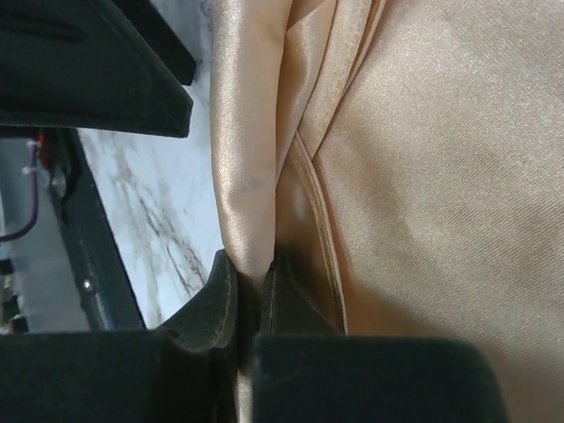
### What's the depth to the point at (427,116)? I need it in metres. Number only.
0.103

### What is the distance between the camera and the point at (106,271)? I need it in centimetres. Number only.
31.8

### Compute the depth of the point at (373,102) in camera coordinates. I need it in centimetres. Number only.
11.5

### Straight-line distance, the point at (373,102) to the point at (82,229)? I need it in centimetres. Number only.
31.8

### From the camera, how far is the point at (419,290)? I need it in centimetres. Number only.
11.3

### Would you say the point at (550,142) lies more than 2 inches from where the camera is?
yes

